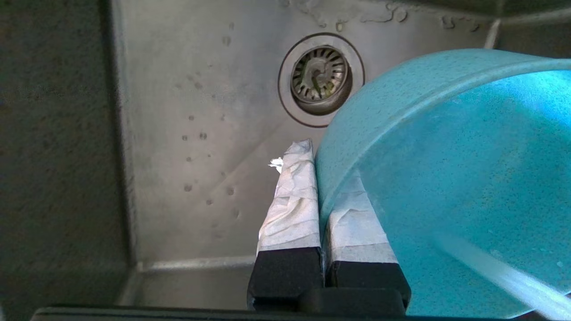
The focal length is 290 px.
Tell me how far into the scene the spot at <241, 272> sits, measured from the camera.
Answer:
41.2 cm
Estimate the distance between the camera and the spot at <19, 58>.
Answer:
17.4 cm
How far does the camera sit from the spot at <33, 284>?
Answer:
19.1 cm
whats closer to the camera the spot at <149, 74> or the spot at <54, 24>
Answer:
the spot at <54, 24>
